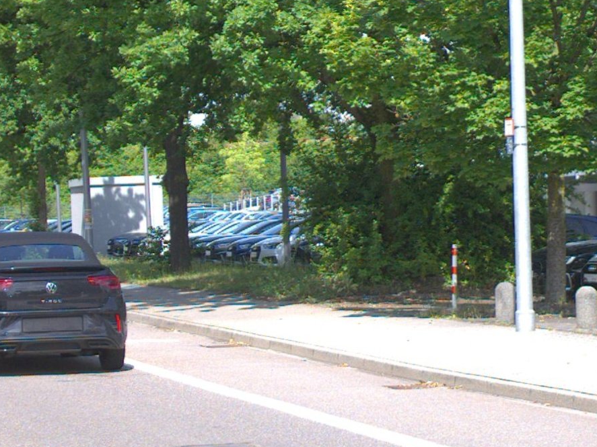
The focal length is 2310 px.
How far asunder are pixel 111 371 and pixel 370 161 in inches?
570

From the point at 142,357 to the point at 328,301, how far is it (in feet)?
39.3

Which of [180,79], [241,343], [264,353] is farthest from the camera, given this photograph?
[180,79]

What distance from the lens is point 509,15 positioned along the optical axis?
2781cm

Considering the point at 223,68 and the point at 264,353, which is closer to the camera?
the point at 264,353

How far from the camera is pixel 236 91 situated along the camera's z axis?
40.1m

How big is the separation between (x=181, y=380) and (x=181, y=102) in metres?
15.4

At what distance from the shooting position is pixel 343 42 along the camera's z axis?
113ft

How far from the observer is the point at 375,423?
705 inches

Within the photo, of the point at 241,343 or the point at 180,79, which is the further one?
the point at 180,79

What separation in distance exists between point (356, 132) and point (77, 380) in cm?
1593

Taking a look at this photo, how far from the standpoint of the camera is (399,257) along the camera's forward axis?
123ft

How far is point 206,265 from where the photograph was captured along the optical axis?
167 feet

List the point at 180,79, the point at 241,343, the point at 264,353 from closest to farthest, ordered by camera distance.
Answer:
the point at 264,353 → the point at 241,343 → the point at 180,79

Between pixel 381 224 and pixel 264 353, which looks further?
pixel 381 224

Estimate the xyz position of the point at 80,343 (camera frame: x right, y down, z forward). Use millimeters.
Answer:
(-2244, 1230, 23758)

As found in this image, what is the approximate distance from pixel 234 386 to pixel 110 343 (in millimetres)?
2016

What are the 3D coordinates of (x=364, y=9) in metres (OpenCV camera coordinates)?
(0.97, -3.14, 33.95)

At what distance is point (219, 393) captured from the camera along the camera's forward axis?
21619 millimetres

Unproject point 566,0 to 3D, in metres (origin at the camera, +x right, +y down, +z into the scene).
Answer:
(3.49, -2.89, 30.03)

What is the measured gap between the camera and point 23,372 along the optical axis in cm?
2487

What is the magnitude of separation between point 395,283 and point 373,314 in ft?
16.8

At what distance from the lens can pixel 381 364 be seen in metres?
24.4
